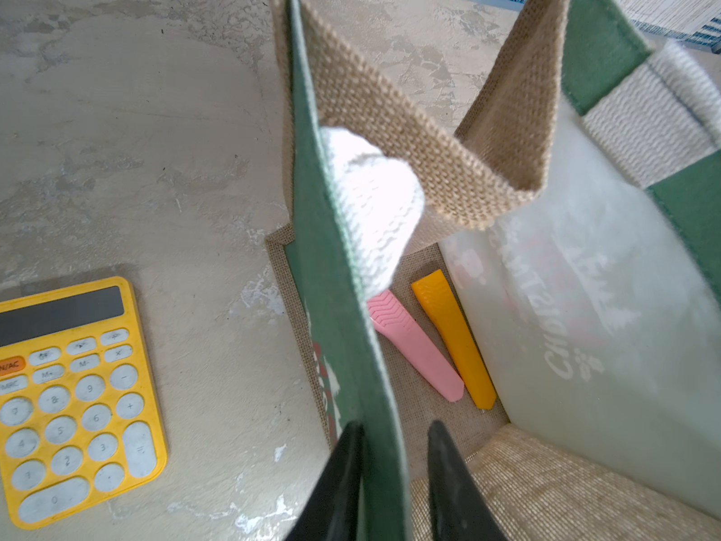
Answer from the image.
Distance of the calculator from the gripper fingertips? 251 millimetres
